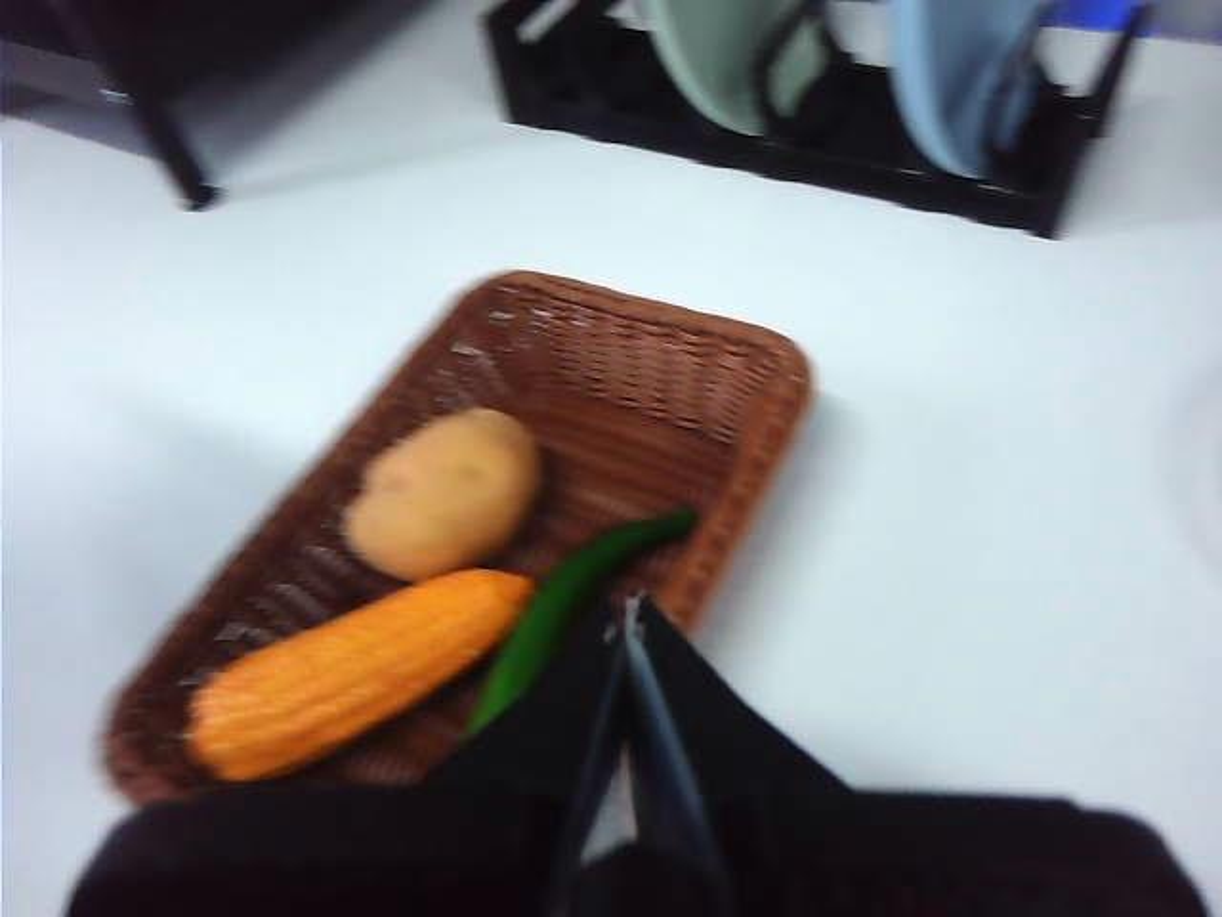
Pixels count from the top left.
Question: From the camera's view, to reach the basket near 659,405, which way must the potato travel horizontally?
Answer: right

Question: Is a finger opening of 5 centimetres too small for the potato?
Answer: Yes.

